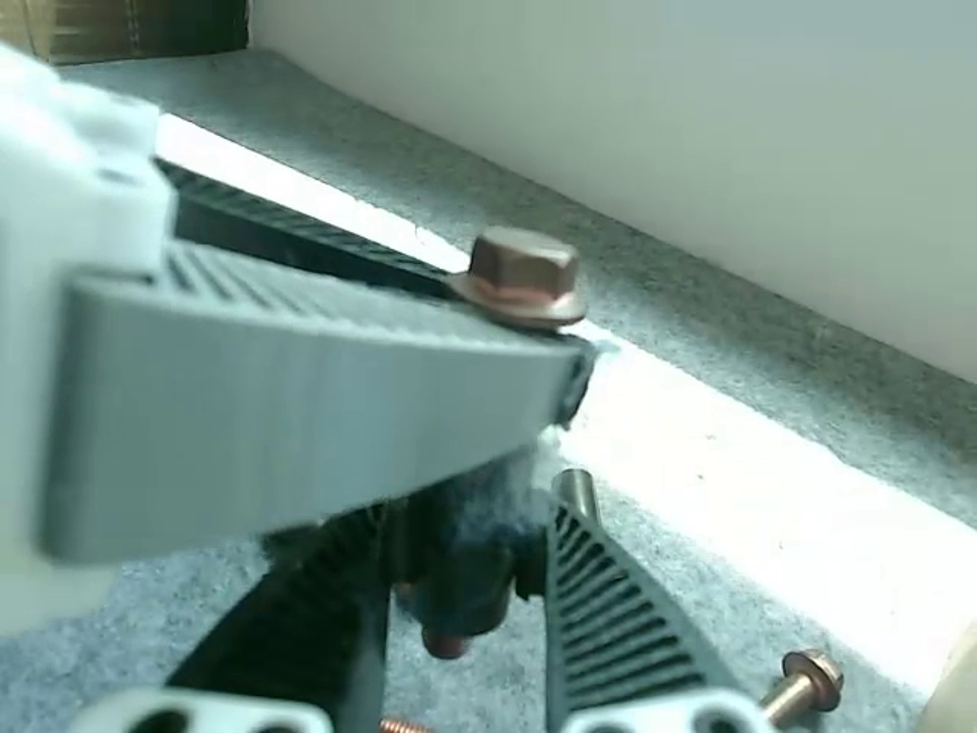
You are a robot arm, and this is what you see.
How far is the copper-coloured hex-head bolt located at (521, 278) from me, looking through this camera? (Unit: millimeters) 94 millimeters or so.
Let's figure out how wide the copper-coloured hex-head bolt located at (521, 278) is. (Unit: millimeters) Around 16 millimeters, I'd say.
